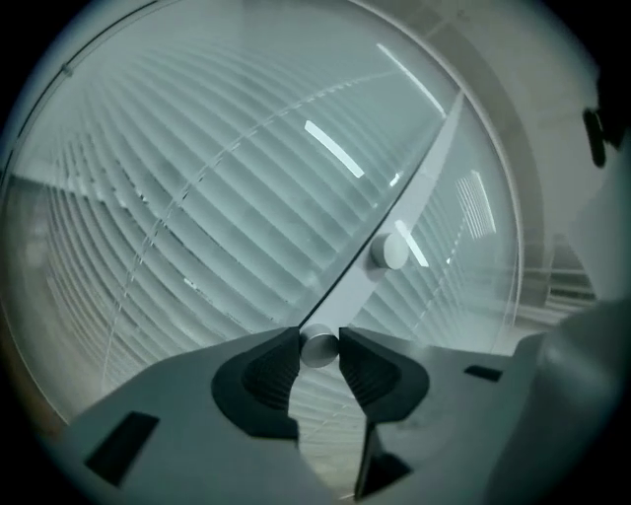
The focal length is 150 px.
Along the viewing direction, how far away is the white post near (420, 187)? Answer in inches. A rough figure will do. Around 5 inches
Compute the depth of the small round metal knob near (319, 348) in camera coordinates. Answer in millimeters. Around 96 millimeters
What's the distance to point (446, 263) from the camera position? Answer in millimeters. Around 209 millimeters
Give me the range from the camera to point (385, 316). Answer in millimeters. Around 171 millimeters
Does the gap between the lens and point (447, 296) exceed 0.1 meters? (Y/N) Y
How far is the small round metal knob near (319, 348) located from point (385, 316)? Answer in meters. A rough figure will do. Around 0.11 meters
